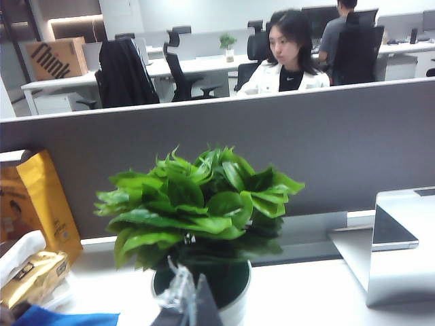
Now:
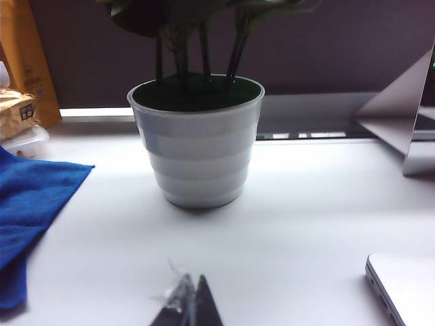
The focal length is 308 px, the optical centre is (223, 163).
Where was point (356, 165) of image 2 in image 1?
[329, 296]
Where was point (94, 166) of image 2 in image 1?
[119, 313]
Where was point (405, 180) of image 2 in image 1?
[368, 312]
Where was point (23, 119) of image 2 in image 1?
[59, 275]
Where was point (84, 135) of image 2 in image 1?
[105, 270]
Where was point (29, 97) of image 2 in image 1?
[63, 255]
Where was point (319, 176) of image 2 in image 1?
[300, 314]
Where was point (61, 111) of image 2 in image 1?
[82, 241]
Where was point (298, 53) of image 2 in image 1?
hidden
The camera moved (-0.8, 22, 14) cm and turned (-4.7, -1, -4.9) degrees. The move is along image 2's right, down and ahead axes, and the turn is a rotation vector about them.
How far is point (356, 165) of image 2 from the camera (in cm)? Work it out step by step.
Same point in image 1: (329, 296)
Lens distortion: small
Corrected for the turn = (329, 296) rotated by (4.7, 1, 4.9) degrees = (321, 276)
Shift in y = 276 - 165 = 111 px
Pixels from centre = 276 - 163 = 113 px
Depth = (focal length · move down - pixels from centre · move ahead) / shift = (308 · 22 - 113 · 14) / 111 = (6776 - 1582) / 111 = 5194 / 111 = 46.8 cm
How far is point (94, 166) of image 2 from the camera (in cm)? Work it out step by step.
Same point in image 1: (119, 313)
Lens distortion: small
Corrected for the turn = (119, 313) rotated by (4.7, 1, 4.9) degrees = (118, 273)
Shift in y = 273 - 166 = 107 px
Pixels from centre = 273 - 163 = 110 px
Depth = (focal length · move down - pixels from centre · move ahead) / shift = (308 · 22 - 110 · 14) / 107 = (6776 - 1540) / 107 = 5236 / 107 = 48.9 cm
